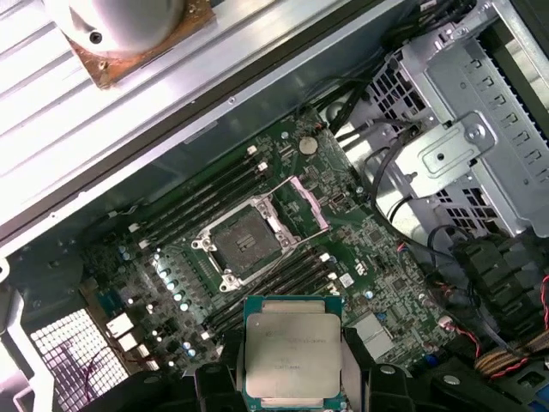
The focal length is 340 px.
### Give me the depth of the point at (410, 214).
roughly 15.2 inches

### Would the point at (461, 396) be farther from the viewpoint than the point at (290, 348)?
no

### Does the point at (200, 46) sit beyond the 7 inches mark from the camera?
yes

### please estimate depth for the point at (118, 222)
roughly 14.2 inches

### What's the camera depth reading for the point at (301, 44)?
roughly 8.8 inches

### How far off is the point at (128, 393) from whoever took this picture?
roughly 3.7 inches

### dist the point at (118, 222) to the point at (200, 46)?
roughly 8.7 inches

